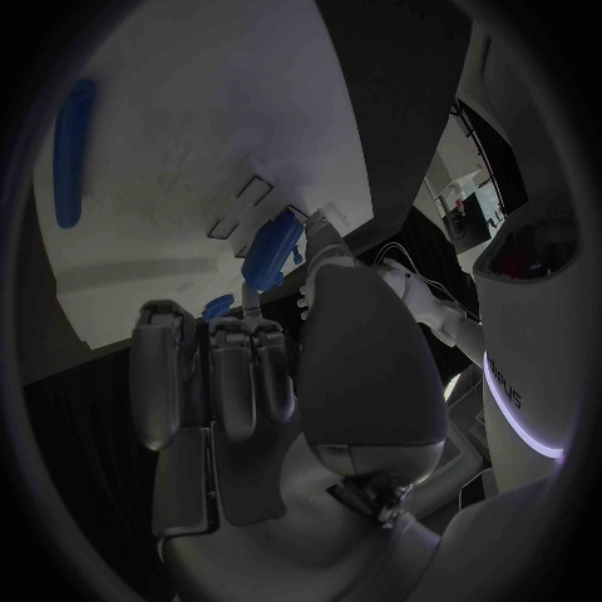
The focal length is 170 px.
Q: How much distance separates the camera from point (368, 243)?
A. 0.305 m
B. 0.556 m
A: B
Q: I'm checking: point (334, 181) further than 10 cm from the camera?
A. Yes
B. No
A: A
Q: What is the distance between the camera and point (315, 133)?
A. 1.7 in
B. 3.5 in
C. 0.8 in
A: B
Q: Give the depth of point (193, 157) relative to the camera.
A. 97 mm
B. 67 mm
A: B
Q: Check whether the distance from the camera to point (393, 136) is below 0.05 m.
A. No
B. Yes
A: A
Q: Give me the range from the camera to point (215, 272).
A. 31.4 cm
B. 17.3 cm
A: B
